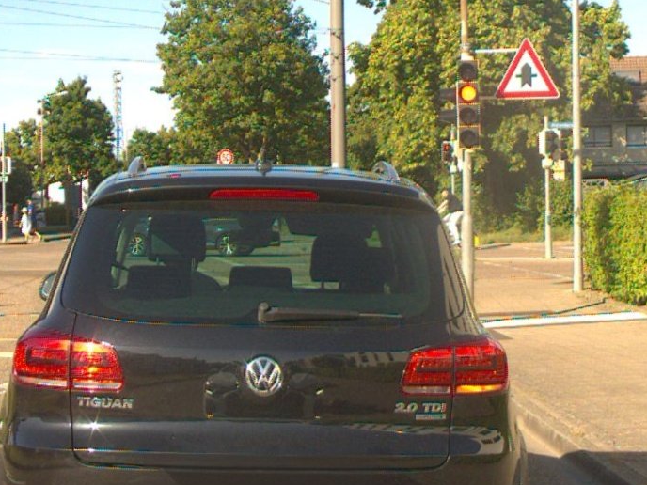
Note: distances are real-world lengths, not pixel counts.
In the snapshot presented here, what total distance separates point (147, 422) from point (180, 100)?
210ft

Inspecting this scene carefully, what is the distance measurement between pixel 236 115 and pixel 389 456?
65.0m

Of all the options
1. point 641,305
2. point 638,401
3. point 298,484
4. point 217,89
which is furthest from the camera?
point 217,89

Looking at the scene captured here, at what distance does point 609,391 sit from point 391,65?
122ft

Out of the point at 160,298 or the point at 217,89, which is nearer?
the point at 160,298

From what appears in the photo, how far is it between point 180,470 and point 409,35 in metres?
44.8

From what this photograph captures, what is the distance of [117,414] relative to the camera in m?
4.70

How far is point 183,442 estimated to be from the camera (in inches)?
190

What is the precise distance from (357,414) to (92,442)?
851 mm

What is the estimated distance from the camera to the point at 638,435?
9.71 metres

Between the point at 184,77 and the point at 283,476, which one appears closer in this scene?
the point at 283,476

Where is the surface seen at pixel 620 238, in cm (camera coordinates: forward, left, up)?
(2124, -413, 7)

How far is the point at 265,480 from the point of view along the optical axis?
4486 millimetres

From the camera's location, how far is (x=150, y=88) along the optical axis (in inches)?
2737

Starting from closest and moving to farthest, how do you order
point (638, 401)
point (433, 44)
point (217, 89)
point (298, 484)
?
point (298, 484)
point (638, 401)
point (433, 44)
point (217, 89)

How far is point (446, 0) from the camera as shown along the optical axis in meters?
49.5

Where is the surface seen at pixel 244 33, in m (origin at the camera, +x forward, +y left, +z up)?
(66.15, 3.48, 8.74)

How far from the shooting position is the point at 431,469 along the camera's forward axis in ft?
15.5

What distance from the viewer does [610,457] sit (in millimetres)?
9046

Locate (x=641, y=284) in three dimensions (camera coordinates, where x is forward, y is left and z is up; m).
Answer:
(20.82, -4.34, -0.54)

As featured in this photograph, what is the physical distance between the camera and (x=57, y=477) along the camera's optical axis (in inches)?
185

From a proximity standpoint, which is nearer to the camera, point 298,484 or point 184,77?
point 298,484

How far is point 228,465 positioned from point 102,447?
15.5 inches
